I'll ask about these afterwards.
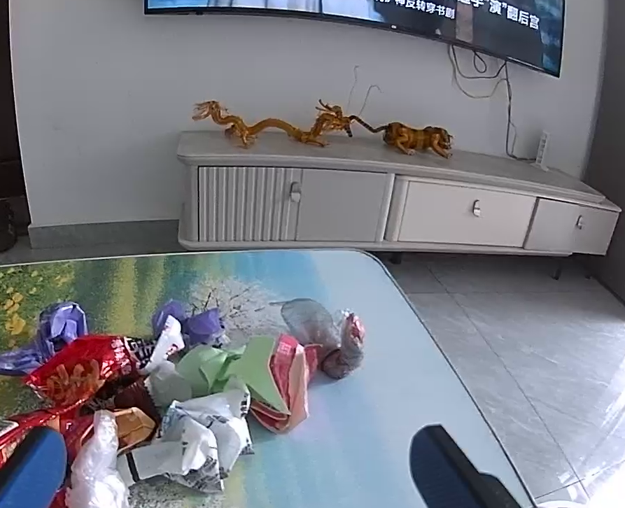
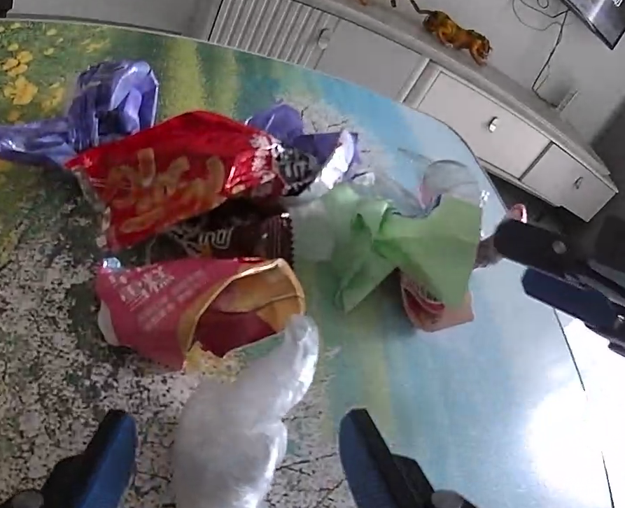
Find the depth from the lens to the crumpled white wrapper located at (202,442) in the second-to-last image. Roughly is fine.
roughly 0.21 m
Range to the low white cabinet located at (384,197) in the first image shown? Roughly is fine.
roughly 1.31 m
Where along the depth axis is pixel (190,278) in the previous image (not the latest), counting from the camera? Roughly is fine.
roughly 0.44 m
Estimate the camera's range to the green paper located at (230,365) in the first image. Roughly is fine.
roughly 0.27 m
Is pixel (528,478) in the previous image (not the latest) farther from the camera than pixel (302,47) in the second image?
no
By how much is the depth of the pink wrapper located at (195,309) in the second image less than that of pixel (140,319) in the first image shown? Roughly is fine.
0.24 m
